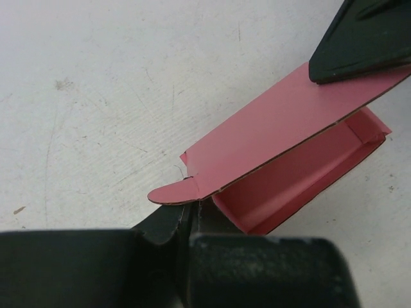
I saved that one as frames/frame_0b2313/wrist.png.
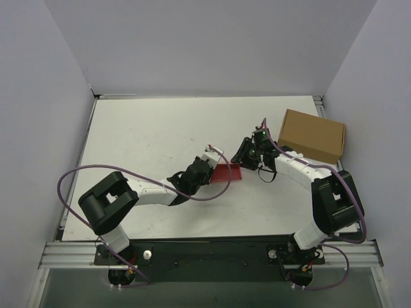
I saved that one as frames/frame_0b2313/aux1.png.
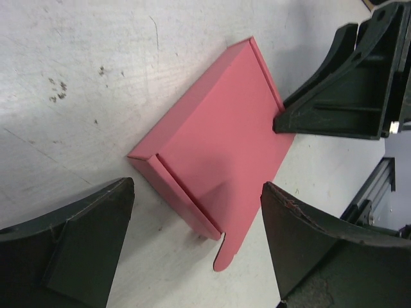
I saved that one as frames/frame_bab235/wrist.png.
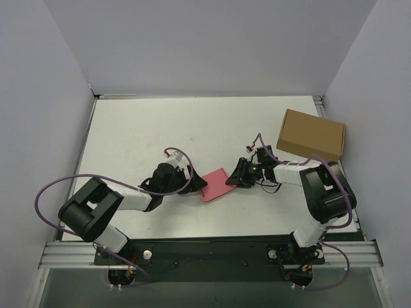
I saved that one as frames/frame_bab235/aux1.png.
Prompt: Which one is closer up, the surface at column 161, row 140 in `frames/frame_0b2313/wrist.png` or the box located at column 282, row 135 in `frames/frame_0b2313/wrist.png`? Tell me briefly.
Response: The box located at column 282, row 135 in `frames/frame_0b2313/wrist.png` is nearer.

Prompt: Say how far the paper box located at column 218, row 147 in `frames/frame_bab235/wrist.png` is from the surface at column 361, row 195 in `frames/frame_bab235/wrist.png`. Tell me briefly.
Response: Approximately 438 millimetres.

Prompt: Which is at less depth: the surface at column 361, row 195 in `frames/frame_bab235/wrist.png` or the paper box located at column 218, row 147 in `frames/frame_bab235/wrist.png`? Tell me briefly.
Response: The paper box located at column 218, row 147 in `frames/frame_bab235/wrist.png` is closer to the camera.

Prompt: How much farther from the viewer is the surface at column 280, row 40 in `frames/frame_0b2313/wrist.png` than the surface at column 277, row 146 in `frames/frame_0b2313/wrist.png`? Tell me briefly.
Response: Around 108 millimetres, I think.

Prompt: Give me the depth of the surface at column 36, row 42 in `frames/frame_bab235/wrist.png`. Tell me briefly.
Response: It's about 118 millimetres away.

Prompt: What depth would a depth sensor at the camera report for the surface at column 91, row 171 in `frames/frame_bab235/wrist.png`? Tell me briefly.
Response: About 138 millimetres.

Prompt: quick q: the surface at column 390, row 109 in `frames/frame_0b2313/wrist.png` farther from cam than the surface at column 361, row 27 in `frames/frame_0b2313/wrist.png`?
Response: yes

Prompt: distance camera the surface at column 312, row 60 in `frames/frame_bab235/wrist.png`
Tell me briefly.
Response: Depth: 313 millimetres.

